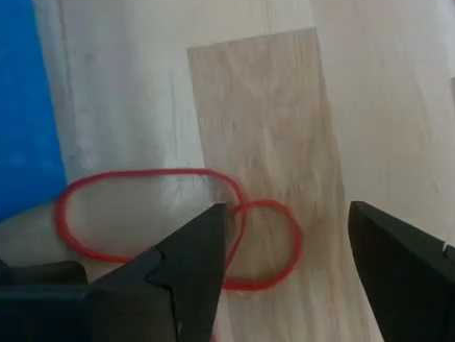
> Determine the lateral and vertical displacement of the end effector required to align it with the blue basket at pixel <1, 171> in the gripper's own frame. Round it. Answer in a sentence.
Move 7 centimetres left and 3 centimetres up.
